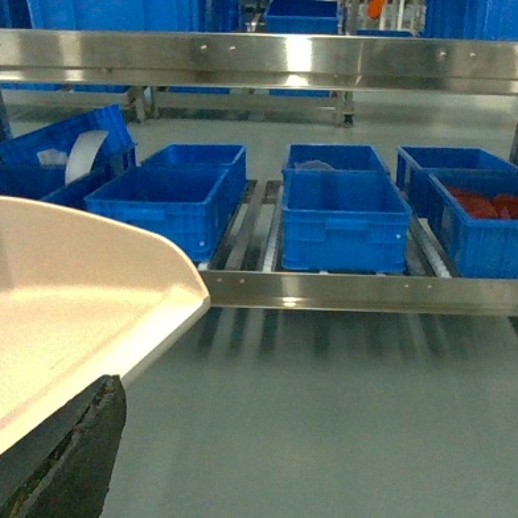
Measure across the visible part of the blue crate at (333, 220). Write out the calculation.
Actual span ≈ 30.5 cm
Opposite edges: (282, 220), (408, 222)
Apparent span = √((408 − 282)² + (222 − 220)²) = 126 px
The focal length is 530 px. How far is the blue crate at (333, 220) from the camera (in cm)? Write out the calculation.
Distance = focal length × actual span / apparent span = 530 × 30.5 / 126 = 128.3 cm
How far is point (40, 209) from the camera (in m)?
0.291
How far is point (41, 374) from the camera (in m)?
0.238
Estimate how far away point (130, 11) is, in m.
1.013
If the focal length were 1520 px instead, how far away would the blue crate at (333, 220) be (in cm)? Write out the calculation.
Distance = focal length × actual span / apparent span = 1520 × 30.5 / 126 = 367.9 cm
